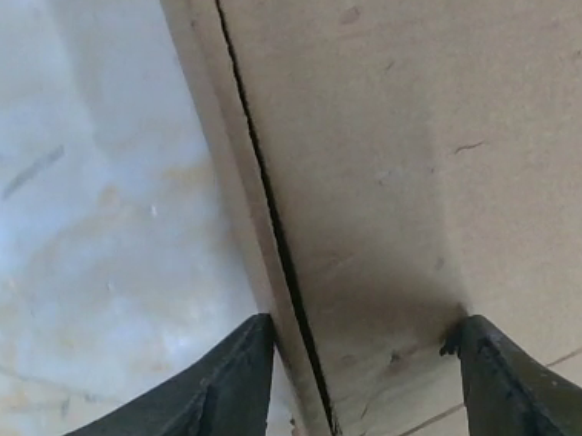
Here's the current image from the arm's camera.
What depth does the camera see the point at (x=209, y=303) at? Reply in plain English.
The distance between the lens and the point at (x=209, y=303) is 0.185 metres.
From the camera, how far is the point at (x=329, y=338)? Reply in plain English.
The distance between the lens and the point at (x=329, y=338) is 0.151 metres.
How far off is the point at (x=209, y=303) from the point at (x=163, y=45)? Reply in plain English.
The direct distance between the point at (x=163, y=45) and the point at (x=209, y=303) works out to 0.074 metres.
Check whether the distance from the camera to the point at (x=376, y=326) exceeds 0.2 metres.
no
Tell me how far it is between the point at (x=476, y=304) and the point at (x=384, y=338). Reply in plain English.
A straight line from the point at (x=476, y=304) to the point at (x=384, y=338) would be 0.027 metres long.
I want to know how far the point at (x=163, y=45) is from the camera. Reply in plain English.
Measured from the camera, the point at (x=163, y=45) is 0.166 metres away.
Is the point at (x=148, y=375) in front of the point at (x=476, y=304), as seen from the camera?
no
